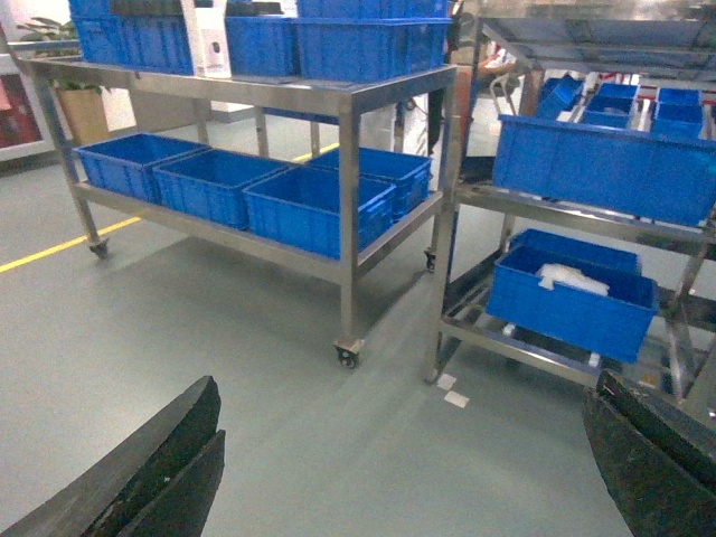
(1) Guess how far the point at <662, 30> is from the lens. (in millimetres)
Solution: Roughly 884 mm.
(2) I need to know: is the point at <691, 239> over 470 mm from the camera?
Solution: Yes
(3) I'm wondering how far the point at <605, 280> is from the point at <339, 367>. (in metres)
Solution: Straight line: 0.921 m.
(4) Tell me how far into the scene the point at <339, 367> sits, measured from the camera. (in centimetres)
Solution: It's roughly 156.0 cm from the lens.
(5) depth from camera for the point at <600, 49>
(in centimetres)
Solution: It's roughly 111.2 cm from the lens.
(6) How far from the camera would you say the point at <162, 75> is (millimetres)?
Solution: Approximately 1424 mm.
